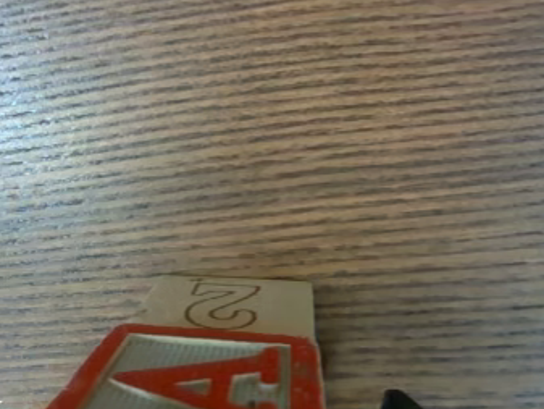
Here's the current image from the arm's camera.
[INFO] the point at (x=272, y=67) distance from the point at (x=55, y=164) (m): 0.047
[INFO] the point at (x=55, y=164) distance from lens (m): 0.104
[INFO] distance camera to the point at (x=367, y=385) (m): 0.109
[INFO] distance from camera to the point at (x=192, y=293) (m): 0.099
[INFO] sensor-to-point at (x=267, y=189) distance (m): 0.103
[INFO] camera depth of the point at (x=272, y=67) (m): 0.099
[INFO] measured distance the point at (x=192, y=293) to the point at (x=267, y=189) (m): 0.025
